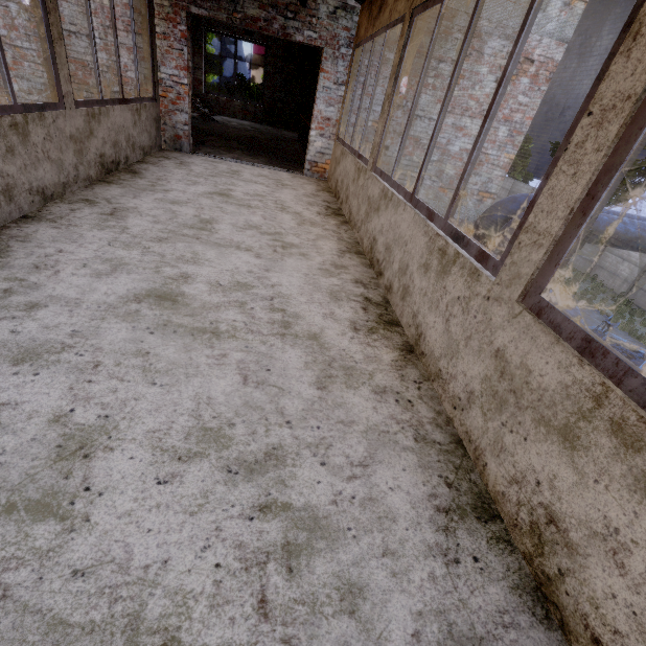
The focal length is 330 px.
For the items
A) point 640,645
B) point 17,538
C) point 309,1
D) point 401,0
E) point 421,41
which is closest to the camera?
point 640,645

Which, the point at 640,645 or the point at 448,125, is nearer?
the point at 640,645

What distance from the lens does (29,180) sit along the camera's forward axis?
3133 mm

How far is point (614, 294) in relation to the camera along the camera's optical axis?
19.7 m

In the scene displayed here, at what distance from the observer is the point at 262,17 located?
19.2ft

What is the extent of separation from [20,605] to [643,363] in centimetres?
880

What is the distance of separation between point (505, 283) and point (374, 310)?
1.33 meters

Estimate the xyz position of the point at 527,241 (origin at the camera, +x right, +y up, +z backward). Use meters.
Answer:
(0.96, 0.38, -1.59)

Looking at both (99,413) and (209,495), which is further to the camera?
(99,413)

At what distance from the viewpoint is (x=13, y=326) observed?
6.26ft

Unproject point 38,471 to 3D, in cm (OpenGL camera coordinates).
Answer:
(-112, -59, -130)

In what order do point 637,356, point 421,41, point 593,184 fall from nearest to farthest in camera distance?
point 593,184 → point 421,41 → point 637,356

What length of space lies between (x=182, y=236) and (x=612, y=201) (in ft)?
102

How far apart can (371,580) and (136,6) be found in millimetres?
8305

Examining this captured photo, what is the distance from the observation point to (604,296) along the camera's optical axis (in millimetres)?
19856

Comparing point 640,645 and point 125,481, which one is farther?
point 125,481

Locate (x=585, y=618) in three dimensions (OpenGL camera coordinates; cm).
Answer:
(90, -101, -114)

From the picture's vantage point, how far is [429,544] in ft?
4.53

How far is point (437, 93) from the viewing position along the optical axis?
266 inches

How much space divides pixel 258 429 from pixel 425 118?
7.55 m

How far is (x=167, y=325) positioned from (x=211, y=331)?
0.93 feet

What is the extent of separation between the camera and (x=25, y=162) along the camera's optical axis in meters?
3.06

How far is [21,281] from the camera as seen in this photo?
2.27 meters
